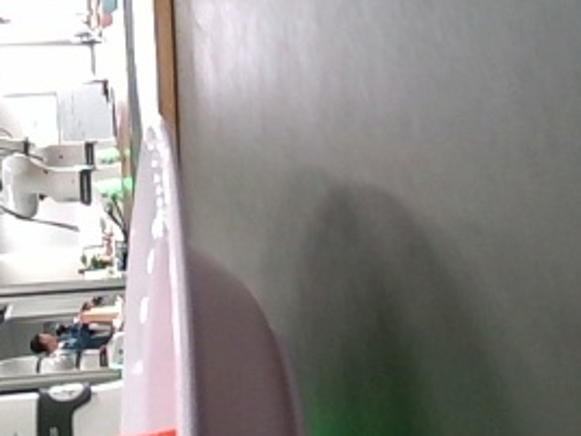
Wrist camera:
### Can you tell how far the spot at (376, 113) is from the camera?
Roughly 7.7 in.

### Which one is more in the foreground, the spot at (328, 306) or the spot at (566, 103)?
The spot at (566, 103).

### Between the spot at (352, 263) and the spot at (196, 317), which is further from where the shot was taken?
The spot at (352, 263).

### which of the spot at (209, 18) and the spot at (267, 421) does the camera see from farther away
The spot at (209, 18).

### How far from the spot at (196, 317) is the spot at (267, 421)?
Roughly 1.1 in.

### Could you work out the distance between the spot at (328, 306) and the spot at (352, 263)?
Roughly 1.2 in.

